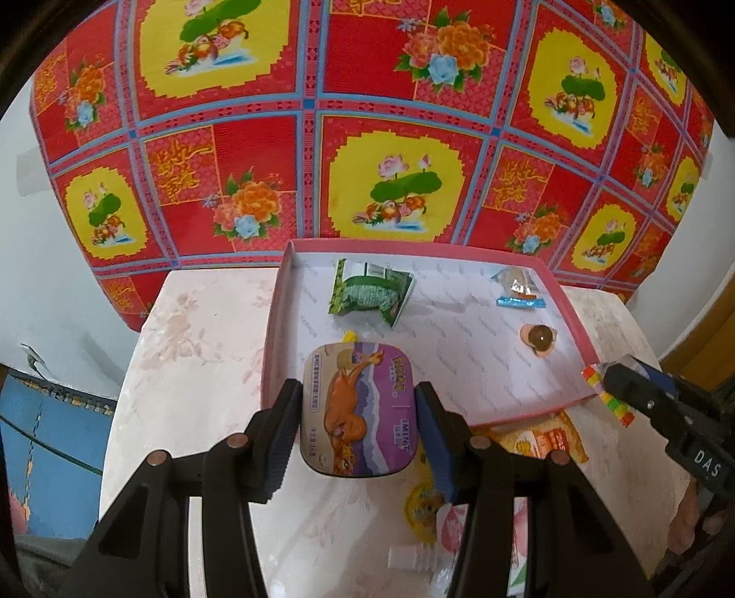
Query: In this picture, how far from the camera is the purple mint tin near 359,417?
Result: 103 mm.
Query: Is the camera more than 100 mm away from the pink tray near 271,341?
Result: Yes.
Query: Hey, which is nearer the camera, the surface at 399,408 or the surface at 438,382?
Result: The surface at 399,408.
